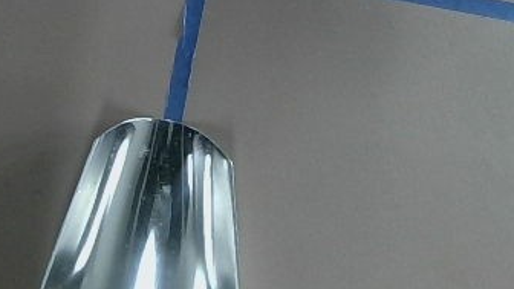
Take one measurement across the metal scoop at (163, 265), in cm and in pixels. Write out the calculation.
Real size ≈ 9.2 cm
Opposite edges: (49, 265), (236, 265)
Size in pixels = 236 - 49 = 187 px
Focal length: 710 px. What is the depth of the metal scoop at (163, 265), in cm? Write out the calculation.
Depth = focal length · real size / size in pixels = 710 · 9.2 / 187 = 34.9 cm
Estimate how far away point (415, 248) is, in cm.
37.2
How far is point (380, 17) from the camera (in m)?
0.374
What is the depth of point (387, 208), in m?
0.372
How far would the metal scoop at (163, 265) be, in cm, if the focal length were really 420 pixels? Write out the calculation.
Depth = focal length · real size / size in pixels = 420 · 9.2 / 187 = 20.7 cm
